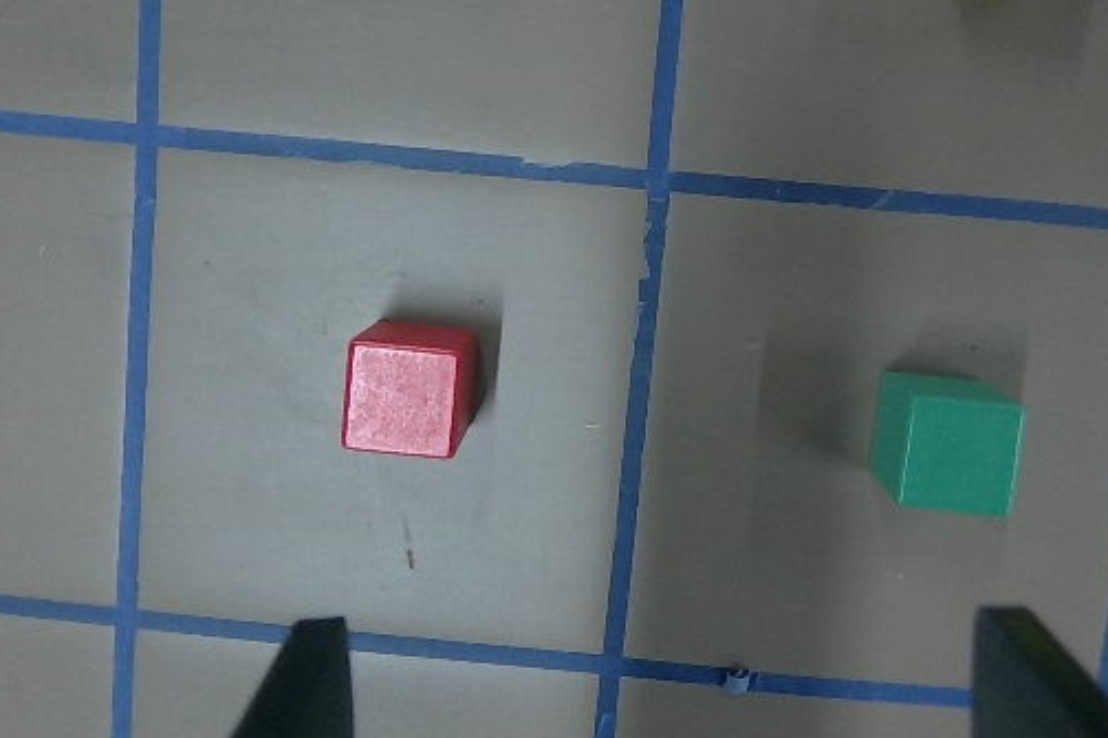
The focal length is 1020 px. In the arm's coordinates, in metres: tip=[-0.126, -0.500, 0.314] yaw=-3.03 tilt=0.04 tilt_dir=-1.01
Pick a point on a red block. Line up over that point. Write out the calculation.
Red block: pixel (408, 395)
Where the gripper would land: (619, 339)
Offset right in the picture ≈ -0.090 m
Offset up in the picture ≈ -0.015 m
Picture right, in the arm's axes = (cos(yaw), sin(yaw)) = (cos(-3.03), sin(-3.03)) = (-0.994, -0.111)
Picture up, in the arm's axes = (-sin(yaw), cos(yaw)) = (0.111, -0.994)
Move = offset right × picture right + offset up × picture up = -0.090 × (-0.994, -0.111) + (-0.015) × (0.111, -0.994) = (0.088, 0.025) m
Goal = tip + move = (-0.126, -0.500) + (0.088, 0.025) = (-0.038, -0.475) m
Distance to move = √(0.088² + 0.025²) = 0.091 m
Lined up before the move (within 0.02 m)? 0.091 ≥ 0.02, so no
